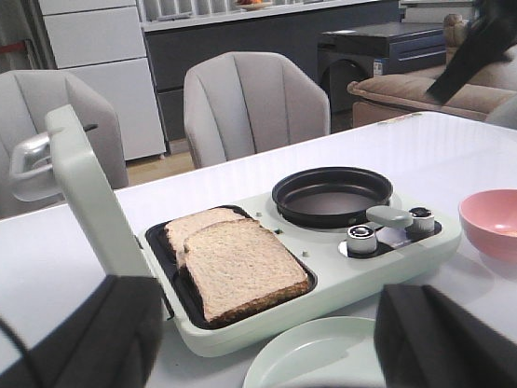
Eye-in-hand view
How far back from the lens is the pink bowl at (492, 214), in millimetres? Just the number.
616
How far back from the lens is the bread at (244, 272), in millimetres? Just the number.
466
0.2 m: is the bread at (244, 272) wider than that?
no
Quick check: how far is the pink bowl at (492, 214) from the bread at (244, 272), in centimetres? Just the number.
36.1
